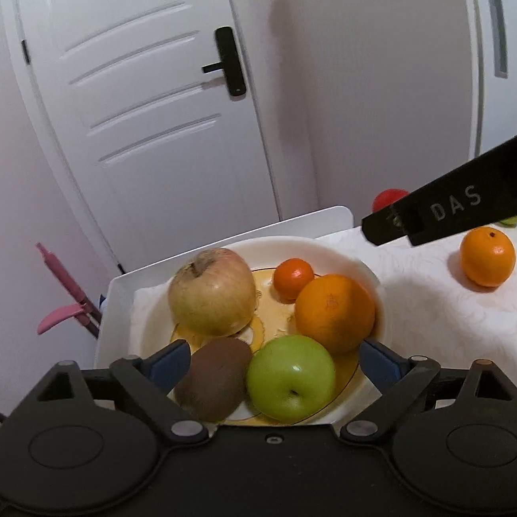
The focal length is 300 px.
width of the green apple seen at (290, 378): 5.3 cm
